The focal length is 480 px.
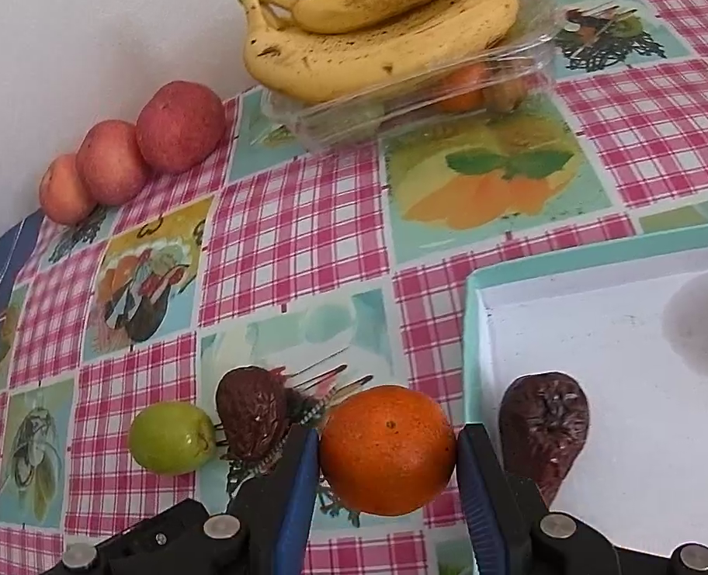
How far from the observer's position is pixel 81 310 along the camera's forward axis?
34.1 cm

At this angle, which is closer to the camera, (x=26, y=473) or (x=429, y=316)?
(x=429, y=316)

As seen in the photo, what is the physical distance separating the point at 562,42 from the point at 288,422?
0.317m

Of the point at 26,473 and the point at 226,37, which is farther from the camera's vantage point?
the point at 226,37

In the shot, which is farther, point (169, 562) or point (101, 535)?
point (101, 535)

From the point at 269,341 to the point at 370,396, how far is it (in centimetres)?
14.1

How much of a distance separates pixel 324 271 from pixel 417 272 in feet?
0.172

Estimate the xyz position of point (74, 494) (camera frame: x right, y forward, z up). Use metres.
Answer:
(-0.193, 0.260, -0.136)

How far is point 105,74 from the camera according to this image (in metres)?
0.388

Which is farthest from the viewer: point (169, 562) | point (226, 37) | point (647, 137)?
point (226, 37)

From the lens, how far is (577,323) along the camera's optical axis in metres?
0.189

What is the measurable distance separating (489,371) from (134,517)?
0.704ft

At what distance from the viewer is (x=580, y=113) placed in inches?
9.74

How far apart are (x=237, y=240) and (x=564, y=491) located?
0.237m

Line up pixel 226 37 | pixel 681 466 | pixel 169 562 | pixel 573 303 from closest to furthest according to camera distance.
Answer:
pixel 169 562 < pixel 681 466 < pixel 573 303 < pixel 226 37

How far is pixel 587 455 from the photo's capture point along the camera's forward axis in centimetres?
16.1

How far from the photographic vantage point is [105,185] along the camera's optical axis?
1.226 ft

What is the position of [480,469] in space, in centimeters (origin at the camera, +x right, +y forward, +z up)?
(2.6, 9.2, -3.8)

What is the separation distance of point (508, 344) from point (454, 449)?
3.73 inches

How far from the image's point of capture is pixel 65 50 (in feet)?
1.179

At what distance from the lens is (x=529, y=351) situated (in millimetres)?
192

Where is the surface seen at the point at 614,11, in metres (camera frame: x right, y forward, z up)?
(0.201, 0.290, 0.224)

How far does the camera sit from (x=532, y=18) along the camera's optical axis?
23.7cm
